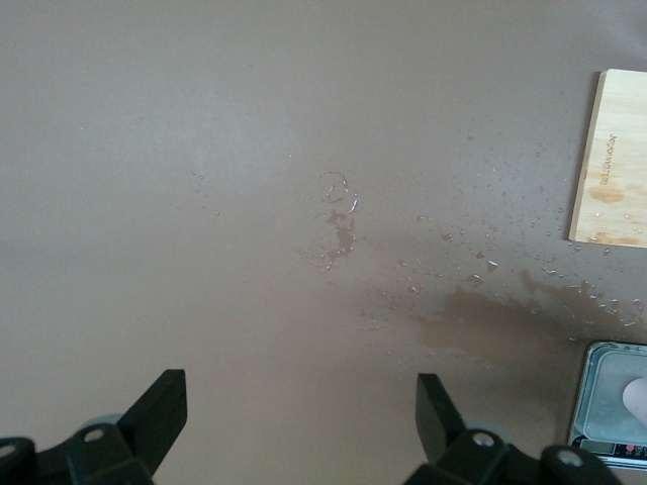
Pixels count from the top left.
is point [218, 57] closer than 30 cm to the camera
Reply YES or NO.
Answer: NO
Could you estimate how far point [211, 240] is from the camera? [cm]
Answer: 58.0 cm
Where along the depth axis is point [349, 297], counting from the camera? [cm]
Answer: 59.3 cm
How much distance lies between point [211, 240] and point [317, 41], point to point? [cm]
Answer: 32.0 cm
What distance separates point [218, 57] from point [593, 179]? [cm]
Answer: 55.7 cm
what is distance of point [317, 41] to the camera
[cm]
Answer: 53.9 cm
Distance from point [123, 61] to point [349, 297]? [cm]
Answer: 46.5 cm
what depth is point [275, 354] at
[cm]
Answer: 60.6 cm
